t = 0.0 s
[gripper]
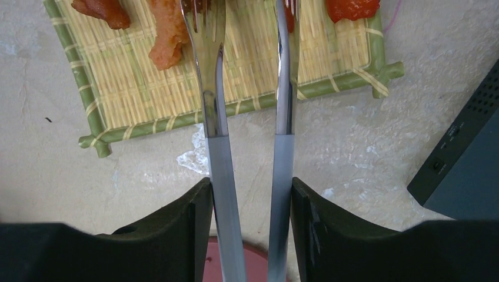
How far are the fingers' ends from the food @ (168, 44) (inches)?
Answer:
About 4.1 in.
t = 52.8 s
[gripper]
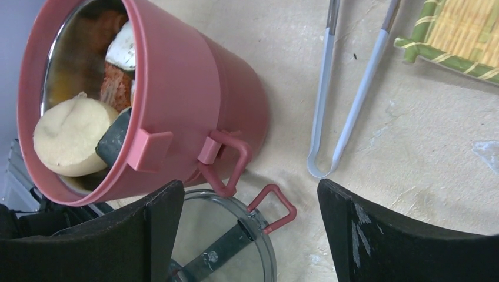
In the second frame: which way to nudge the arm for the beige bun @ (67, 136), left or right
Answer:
Left, I think.
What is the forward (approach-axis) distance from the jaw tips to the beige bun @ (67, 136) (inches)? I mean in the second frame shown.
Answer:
Around 1.7 in forward.
